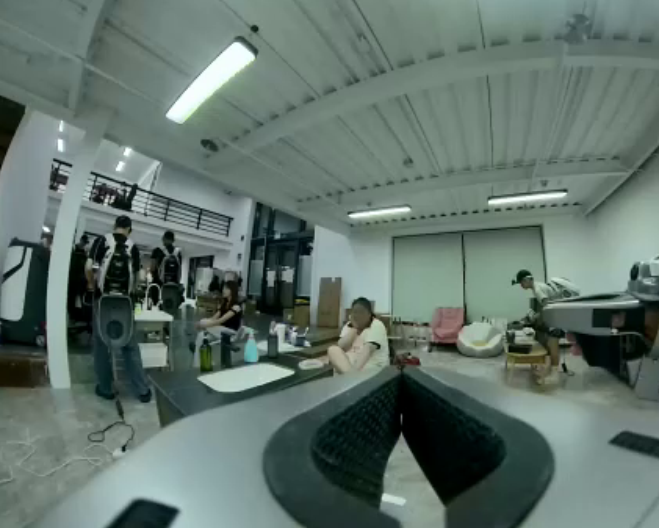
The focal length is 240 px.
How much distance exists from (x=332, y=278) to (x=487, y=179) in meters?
4.305

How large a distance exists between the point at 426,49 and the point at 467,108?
764 mm

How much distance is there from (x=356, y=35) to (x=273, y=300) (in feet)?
20.961

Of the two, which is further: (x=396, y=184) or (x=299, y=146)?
(x=396, y=184)

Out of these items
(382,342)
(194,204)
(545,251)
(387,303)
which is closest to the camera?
(382,342)

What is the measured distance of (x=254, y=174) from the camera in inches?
145.42

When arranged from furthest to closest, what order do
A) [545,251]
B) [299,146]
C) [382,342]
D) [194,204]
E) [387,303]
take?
[194,204], [387,303], [545,251], [299,146], [382,342]

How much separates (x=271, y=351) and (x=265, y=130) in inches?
85.98

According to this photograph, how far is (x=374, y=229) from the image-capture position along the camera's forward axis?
18.382 feet

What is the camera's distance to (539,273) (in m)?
3.497

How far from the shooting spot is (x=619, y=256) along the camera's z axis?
2.086m

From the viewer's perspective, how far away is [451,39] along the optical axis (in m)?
1.073

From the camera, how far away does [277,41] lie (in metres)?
1.376

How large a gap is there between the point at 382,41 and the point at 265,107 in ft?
4.353

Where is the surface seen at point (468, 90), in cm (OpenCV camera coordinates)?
(108.7, -149.1, 145.4)

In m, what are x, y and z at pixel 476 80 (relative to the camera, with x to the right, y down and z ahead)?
(1.091, -1.502, 1.333)

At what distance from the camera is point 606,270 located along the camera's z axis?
8.060 ft

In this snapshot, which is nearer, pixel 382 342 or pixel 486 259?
pixel 382 342

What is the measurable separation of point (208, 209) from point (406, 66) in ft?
23.353

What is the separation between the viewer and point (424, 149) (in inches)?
97.27

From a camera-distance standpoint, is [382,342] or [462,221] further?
[462,221]

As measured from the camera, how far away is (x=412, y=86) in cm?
142.9

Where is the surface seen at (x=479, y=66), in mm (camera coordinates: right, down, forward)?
(926, -1359, 1069)
